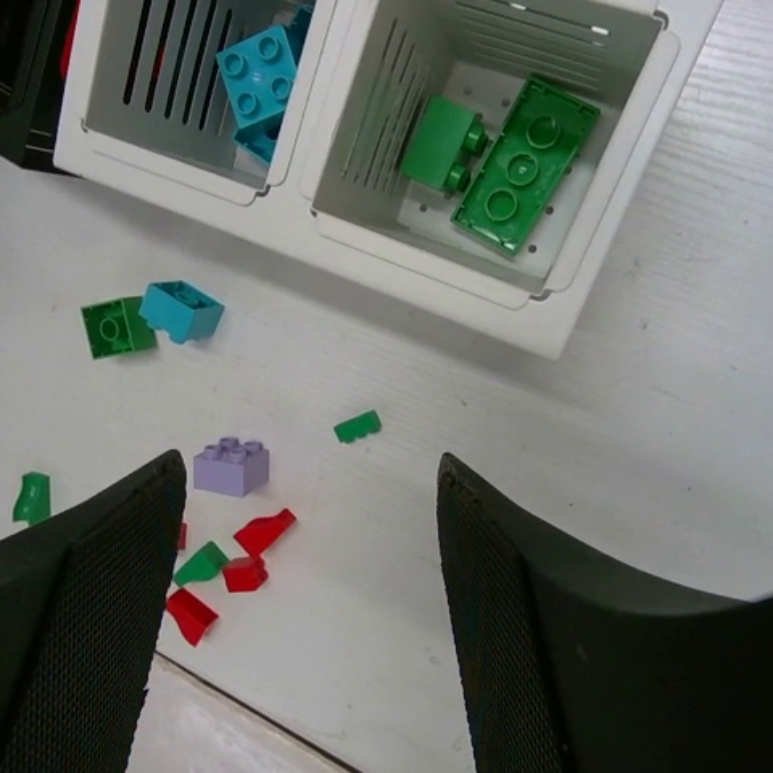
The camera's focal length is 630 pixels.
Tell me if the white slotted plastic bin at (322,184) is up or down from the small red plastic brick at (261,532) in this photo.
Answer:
up
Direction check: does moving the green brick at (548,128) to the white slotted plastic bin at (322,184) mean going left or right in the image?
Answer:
left
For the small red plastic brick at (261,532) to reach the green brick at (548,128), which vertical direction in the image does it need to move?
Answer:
up
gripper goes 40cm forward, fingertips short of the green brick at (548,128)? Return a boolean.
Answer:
False
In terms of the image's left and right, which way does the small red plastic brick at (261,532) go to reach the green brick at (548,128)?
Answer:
right
